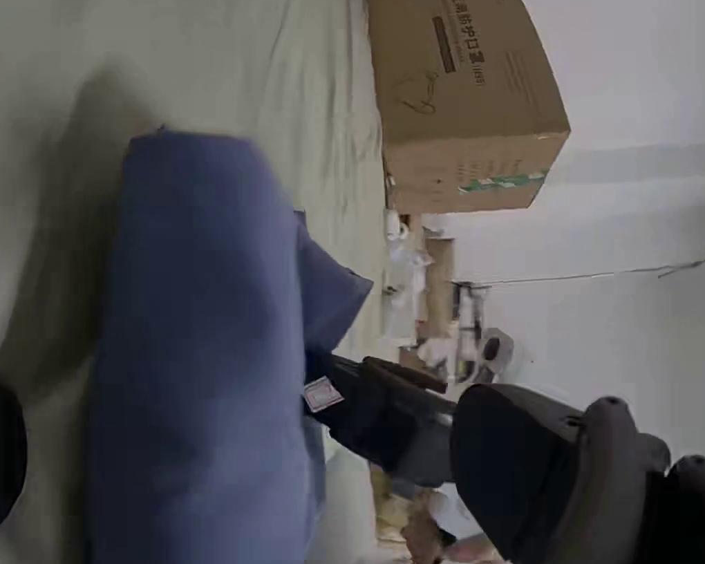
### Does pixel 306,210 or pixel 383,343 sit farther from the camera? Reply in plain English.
Depth comparison of pixel 306,210 and pixel 383,343: the farther is pixel 383,343.

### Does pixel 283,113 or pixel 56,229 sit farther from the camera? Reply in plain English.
Depth comparison of pixel 283,113 and pixel 56,229: the farther is pixel 283,113.

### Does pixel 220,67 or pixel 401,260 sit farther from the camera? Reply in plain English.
Depth comparison of pixel 220,67 and pixel 401,260: the farther is pixel 401,260.

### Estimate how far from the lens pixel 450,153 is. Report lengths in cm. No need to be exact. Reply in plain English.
Looking through the camera, pixel 450,153 is about 96 centimeters away.

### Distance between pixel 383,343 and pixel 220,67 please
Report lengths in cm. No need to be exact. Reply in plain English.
The distance of pixel 383,343 from pixel 220,67 is about 73 centimeters.

